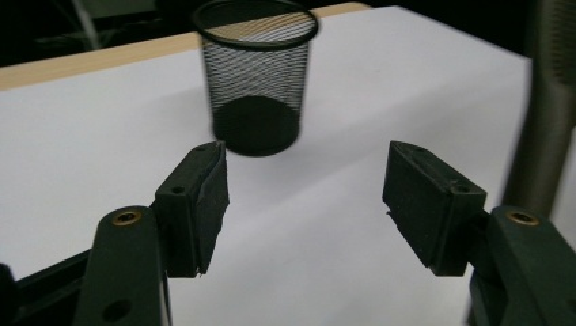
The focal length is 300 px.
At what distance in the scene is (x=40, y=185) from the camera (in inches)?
8.39

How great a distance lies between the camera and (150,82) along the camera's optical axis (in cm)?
31.9

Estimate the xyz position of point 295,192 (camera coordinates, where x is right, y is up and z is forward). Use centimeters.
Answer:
(0.7, -2.3, 22.6)

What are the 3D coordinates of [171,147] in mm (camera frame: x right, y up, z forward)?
(-98, 13, 251)

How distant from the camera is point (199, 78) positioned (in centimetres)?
33.2

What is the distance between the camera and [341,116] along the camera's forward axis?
0.298 m

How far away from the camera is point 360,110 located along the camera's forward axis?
30.7 centimetres

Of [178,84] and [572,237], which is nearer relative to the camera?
[572,237]

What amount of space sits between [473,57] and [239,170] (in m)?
0.384

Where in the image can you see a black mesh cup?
[256,82]

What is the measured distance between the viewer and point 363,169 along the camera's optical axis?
0.248 meters

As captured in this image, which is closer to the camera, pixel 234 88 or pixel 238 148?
pixel 234 88

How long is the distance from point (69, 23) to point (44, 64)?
5.100 feet

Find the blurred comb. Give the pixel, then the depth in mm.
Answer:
(553,102), 118 mm

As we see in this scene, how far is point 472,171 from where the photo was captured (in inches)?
10.03

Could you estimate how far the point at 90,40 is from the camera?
4.554 ft

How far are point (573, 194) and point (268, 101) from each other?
0.265m

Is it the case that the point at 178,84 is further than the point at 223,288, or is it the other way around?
the point at 178,84

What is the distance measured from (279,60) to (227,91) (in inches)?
1.76
